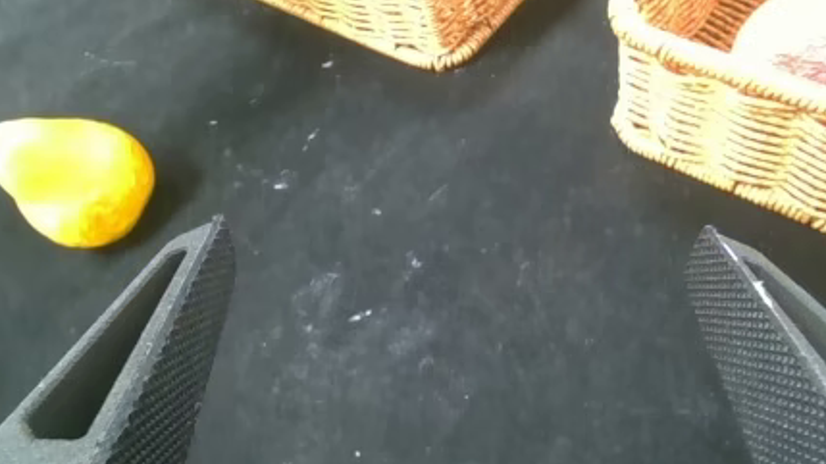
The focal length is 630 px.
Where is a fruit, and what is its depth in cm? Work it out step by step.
Pixel: (68, 164)
Edges: (66, 120), (66, 245)
Size in the image = 245 - 120 = 125 px
Actual size ≈ 6.8 cm
Depth = focal length × actual size / size in the image = 630 × 6.8 / 125 = 34.3 cm
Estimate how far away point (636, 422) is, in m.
0.237
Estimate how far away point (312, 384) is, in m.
0.285
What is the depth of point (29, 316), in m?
0.357
